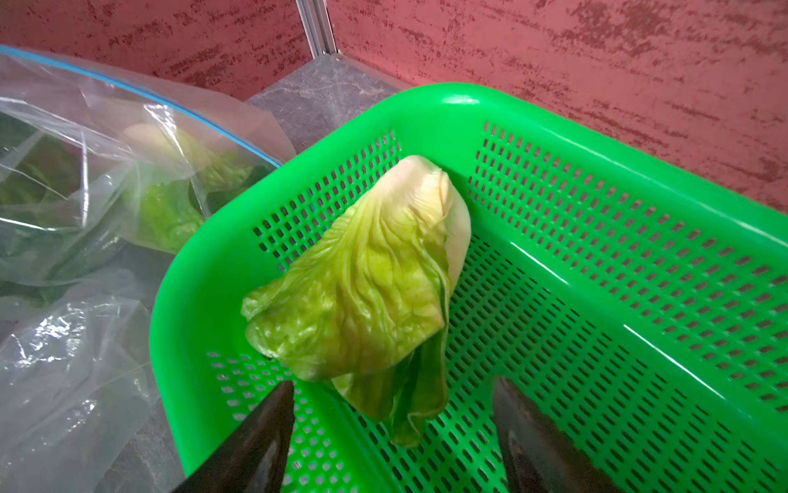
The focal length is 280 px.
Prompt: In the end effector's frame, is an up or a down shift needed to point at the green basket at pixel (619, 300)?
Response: down

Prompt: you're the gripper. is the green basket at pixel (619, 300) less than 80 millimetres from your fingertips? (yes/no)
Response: no

